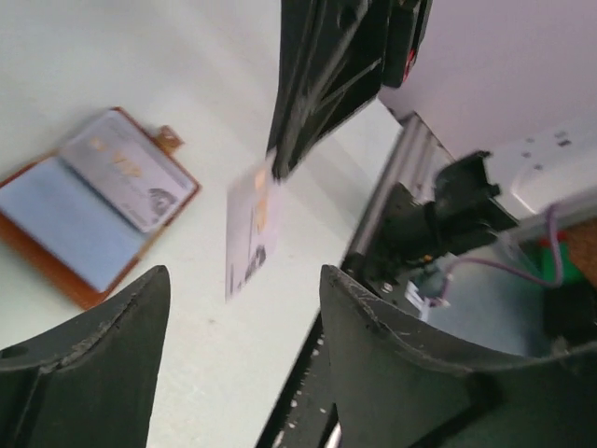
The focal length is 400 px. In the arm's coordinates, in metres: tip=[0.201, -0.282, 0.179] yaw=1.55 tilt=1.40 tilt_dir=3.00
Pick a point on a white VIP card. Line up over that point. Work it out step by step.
White VIP card: at (113, 156)
Where the gripper would land: (107, 349)
Offset right in the picture ≈ -0.024 m
Offset up in the picture ≈ 0.143 m
Picture right, in the arm's axes = (cos(yaw), sin(yaw)) = (cos(1.55), sin(1.55)) = (0.021, 1.000)
Picture up, in the arm's axes = (-sin(yaw), cos(yaw)) = (-1.000, 0.021)
Move = offset right × picture right + offset up × picture up = -0.024 × (0.021, 1.000) + 0.143 × (-1.000, 0.021) = (-0.144, -0.021) m
Target = tip + move = (0.201, -0.282) + (-0.144, -0.021) = (0.057, -0.303) m
Distance to move = √((-0.144)² + (-0.021)²) = 0.146 m
Lined up before the move (within 0.02 m)? 0.146 ≥ 0.02, so no
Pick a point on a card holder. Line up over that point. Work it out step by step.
Card holder: at (11, 232)
Where the gripper would land: (107, 349)
Offset right in the picture ≈ -0.076 m
Offset up in the picture ≈ 0.061 m
Picture right, in the arm's axes = (cos(yaw), sin(yaw)) = (cos(1.55), sin(1.55)) = (0.021, 1.000)
Picture up, in the arm's axes = (-sin(yaw), cos(yaw)) = (-1.000, 0.021)
Move = offset right × picture right + offset up × picture up = -0.076 × (0.021, 1.000) + 0.061 × (-1.000, 0.021) = (-0.063, -0.075) m
Target = tip + move = (0.201, -0.282) + (-0.063, -0.075) = (0.138, -0.357) m
Distance to move = √((-0.063)² + (-0.075)²) = 0.098 m
Lined up before the move (within 0.02 m)? 0.098 ≥ 0.02, so no
